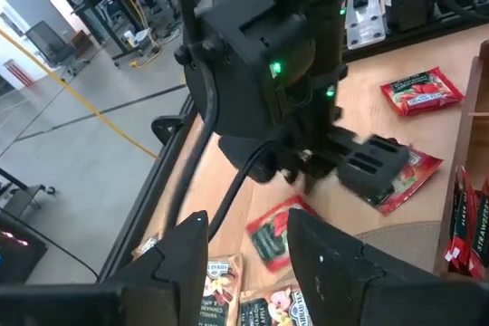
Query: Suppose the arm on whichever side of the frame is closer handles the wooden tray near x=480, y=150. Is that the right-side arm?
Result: Yes
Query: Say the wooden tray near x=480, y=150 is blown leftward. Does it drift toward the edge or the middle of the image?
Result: The middle
